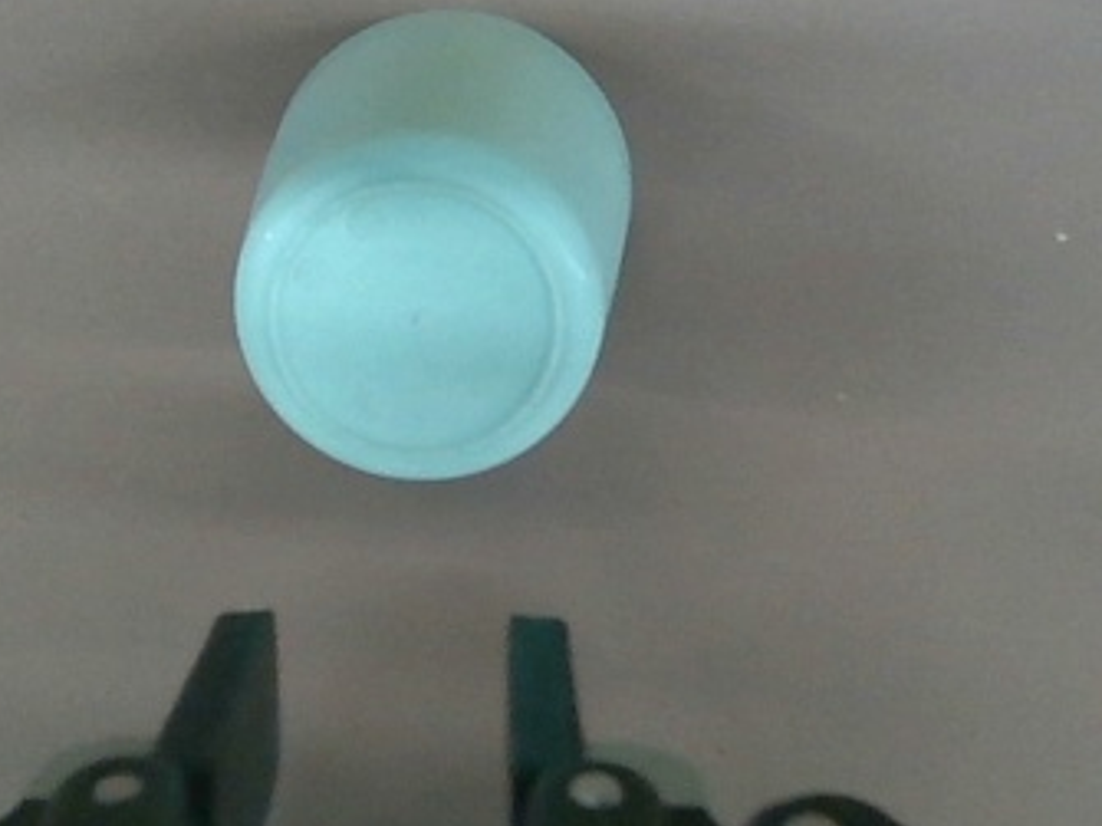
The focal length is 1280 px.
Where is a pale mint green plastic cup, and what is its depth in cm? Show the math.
Location: (425, 278)
Edge pixels: (258, 200), (612, 288)
Apparent size = sqrt((612 - 258)**2 + (288 - 200)**2) = 365 px
Physical size ~ 5.6 cm
Distance from the camera = focal length * physical size / apparent size = 1280 * 5.6 / 365 = 19.6 cm
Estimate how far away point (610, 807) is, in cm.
11.4
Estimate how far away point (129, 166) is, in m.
0.272
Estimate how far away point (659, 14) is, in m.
0.260
